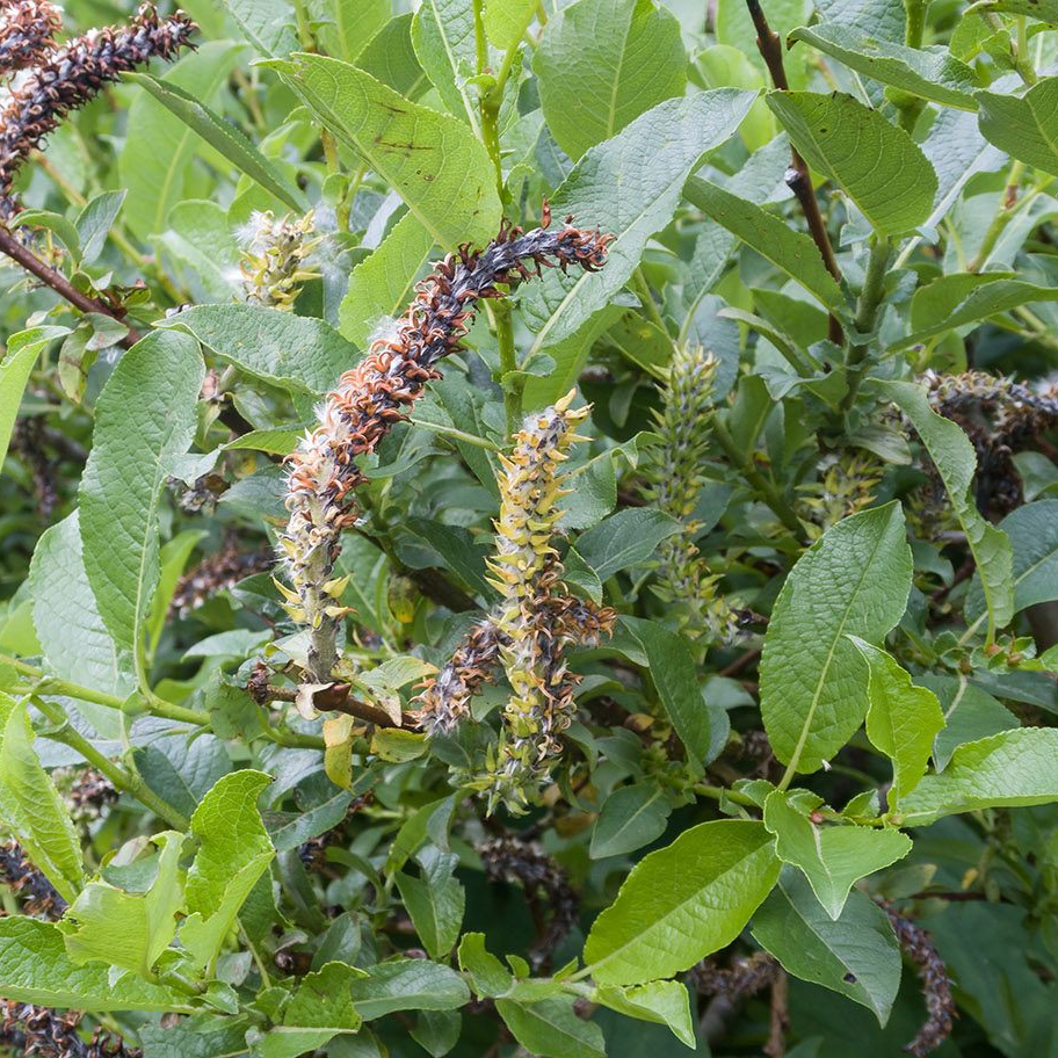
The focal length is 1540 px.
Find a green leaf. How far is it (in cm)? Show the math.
Location: (136, 477)
Edge pixels: (117, 647), (160, 332)
Size in the image = √((160 - 117)² + (647 - 332)²) = 318 px
Real size ≈ 5.1 cm
Distance from the camera = focal length · real size / size in the image = 1540 · 5.1 / 318 = 24.7 cm
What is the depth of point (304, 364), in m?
0.237
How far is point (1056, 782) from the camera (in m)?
0.216
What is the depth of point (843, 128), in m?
0.229
